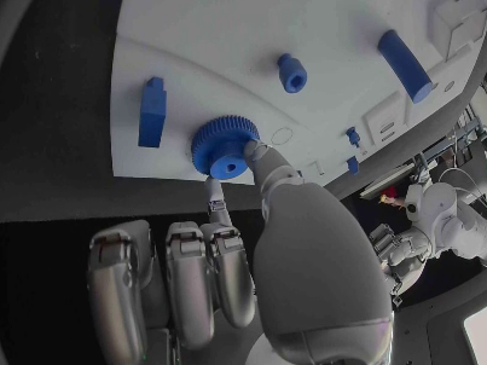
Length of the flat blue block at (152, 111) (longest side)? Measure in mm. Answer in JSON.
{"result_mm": 31}
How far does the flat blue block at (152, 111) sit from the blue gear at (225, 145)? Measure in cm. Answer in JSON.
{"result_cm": 6.1}
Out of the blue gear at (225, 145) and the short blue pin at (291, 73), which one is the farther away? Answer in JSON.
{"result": "blue gear"}
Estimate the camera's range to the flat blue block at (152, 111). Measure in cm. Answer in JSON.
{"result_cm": 6.0}
